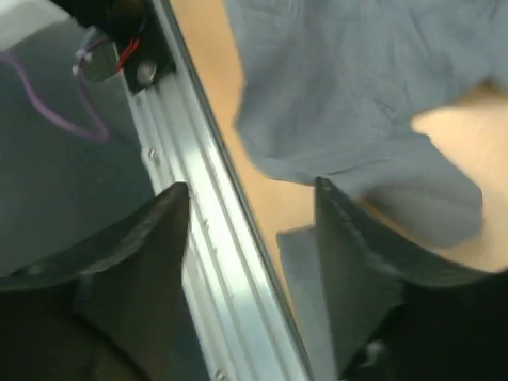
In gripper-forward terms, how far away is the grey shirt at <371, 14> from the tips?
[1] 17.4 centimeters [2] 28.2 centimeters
2
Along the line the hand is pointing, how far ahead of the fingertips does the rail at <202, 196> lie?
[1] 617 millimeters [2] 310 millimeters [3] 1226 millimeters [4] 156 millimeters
4
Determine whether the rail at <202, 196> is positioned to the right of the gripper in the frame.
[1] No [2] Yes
1
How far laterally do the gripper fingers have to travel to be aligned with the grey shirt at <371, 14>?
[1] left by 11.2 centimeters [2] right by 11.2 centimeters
2
